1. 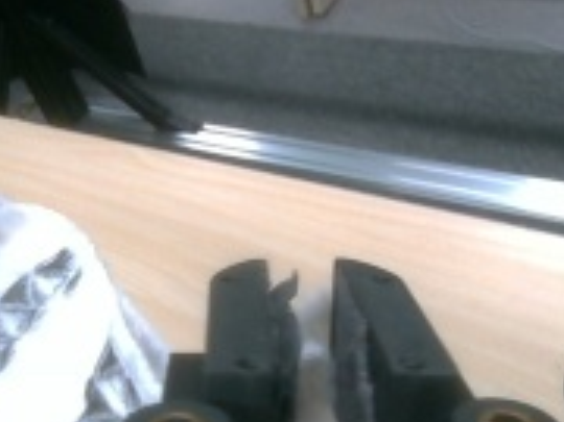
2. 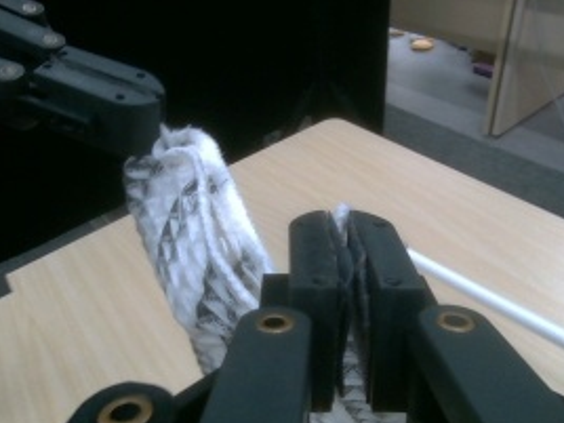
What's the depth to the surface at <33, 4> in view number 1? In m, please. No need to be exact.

1.4 meters

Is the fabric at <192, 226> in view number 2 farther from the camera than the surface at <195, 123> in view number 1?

no

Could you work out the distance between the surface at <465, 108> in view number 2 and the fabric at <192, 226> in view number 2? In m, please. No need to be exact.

2.1 meters

